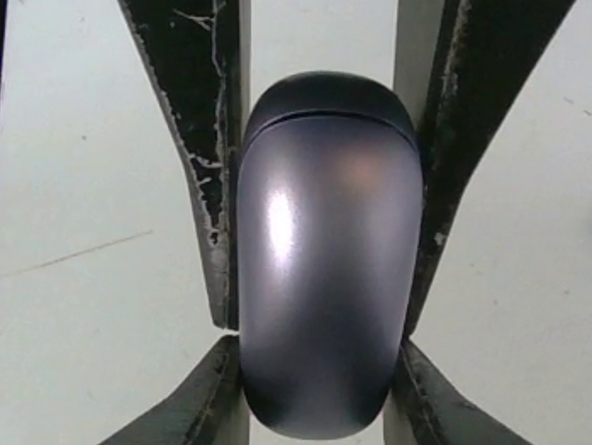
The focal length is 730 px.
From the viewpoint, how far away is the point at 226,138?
0.112 m

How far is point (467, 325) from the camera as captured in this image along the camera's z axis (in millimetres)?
332

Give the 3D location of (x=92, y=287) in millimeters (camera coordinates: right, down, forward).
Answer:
(-92, 30, 331)

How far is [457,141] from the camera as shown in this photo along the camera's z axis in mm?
113

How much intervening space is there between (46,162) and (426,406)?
0.275m

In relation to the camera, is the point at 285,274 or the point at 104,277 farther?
the point at 104,277

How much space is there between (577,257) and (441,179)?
0.247m

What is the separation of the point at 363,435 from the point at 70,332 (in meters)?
0.140

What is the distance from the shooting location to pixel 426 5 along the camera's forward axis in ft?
0.362

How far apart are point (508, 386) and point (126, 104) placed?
219 millimetres

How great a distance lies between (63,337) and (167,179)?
8.5cm

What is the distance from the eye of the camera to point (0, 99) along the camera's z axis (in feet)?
1.124

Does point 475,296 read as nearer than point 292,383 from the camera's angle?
No

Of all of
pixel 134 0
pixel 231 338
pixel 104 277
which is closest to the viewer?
pixel 134 0

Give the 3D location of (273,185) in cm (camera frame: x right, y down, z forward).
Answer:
(-0.3, -0.5, 10.2)

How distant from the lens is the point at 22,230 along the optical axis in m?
0.334

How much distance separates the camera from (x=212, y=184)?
118mm

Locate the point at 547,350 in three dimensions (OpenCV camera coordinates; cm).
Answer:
(11.6, 6.0, 33.1)

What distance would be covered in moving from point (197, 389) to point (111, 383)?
0.750ft

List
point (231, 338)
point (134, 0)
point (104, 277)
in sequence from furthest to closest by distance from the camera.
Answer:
1. point (104, 277)
2. point (231, 338)
3. point (134, 0)

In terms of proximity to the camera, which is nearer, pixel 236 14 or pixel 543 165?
pixel 236 14

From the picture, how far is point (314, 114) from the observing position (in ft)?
0.337

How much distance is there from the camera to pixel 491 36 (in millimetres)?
100
